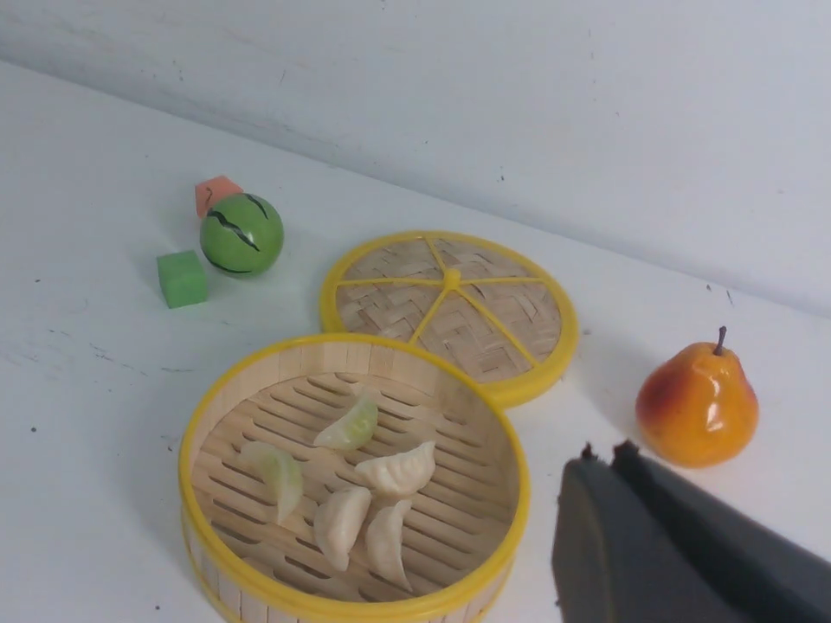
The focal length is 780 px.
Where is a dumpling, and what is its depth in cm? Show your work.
Pixel: (338, 516)
Opposite edges: (325, 556), (350, 487)
Apparent size = √((350 - 325)² + (556 - 487)²) = 73 px
Real size ≈ 4.4 cm
Depth = focal length · real size / apparent size = 780 · 4.4 / 73 = 47.0 cm
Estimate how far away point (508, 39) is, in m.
0.73
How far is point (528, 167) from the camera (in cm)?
79.1
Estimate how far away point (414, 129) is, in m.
0.83
